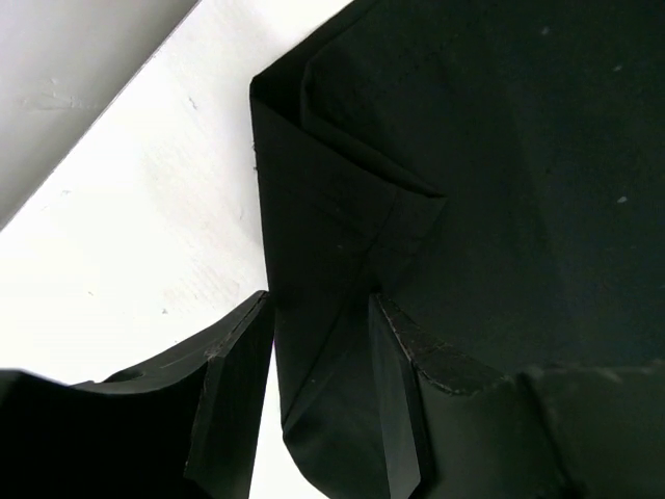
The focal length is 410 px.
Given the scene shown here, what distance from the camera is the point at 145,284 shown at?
0.178 m

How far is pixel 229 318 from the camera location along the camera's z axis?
0.112m

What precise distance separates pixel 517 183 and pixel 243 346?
0.323ft

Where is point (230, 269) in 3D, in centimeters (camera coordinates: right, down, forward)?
(-4.3, 0.6, 16.6)

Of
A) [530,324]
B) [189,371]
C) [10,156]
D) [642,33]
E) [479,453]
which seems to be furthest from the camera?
[10,156]

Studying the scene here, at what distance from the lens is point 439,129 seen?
12.9 centimetres

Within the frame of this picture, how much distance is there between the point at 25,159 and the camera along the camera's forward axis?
0.172 meters

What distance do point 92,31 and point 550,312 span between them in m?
0.188

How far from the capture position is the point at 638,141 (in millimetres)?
120

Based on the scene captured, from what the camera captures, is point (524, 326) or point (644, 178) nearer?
point (644, 178)

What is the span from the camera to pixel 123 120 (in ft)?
0.507

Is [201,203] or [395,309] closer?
[395,309]

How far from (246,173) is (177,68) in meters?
0.043

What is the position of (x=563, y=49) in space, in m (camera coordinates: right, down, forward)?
(0.066, -0.060, 0.117)

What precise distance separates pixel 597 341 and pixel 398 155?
96mm

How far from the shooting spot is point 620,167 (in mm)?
124

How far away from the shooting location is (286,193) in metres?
0.142
